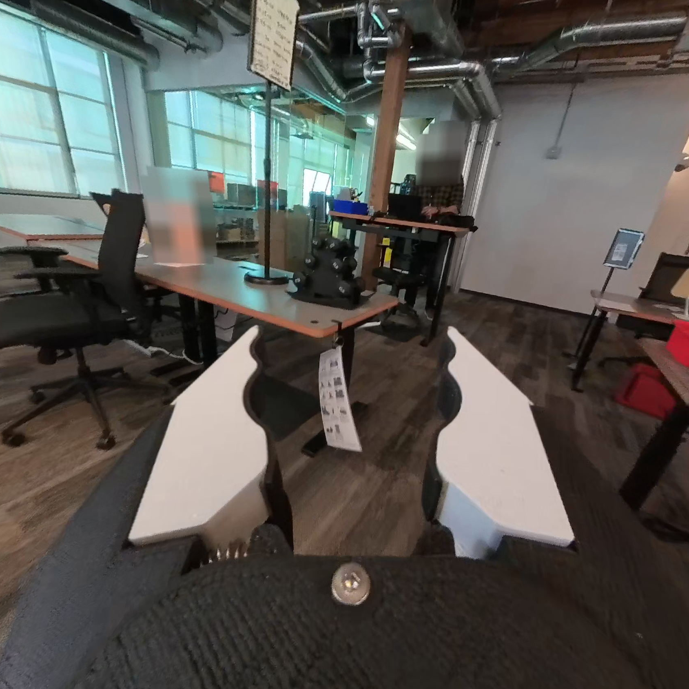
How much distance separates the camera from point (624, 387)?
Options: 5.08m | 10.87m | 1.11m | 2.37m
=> 2.37m
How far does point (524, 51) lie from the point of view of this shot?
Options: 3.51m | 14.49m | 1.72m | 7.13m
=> 3.51m
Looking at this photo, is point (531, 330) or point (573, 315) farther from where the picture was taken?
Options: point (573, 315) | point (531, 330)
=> point (573, 315)
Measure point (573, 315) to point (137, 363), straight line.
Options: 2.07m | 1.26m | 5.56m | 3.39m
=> 5.56m
